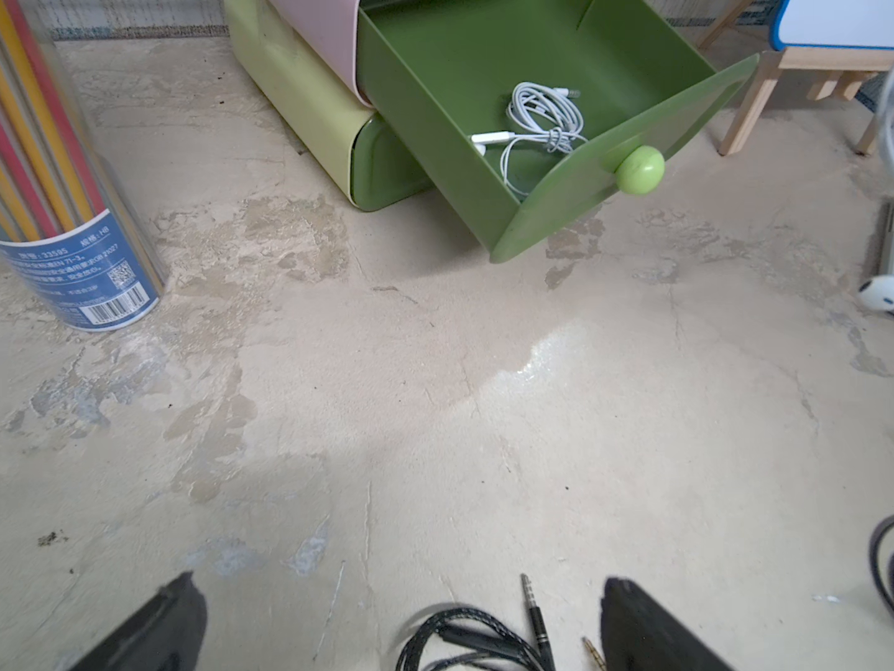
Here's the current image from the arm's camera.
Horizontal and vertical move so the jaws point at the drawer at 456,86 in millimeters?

32 mm to the right and 115 mm up to line up with the drawer at 456,86.

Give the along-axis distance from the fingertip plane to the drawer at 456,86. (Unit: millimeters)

The drawer at 456,86: 249 mm.

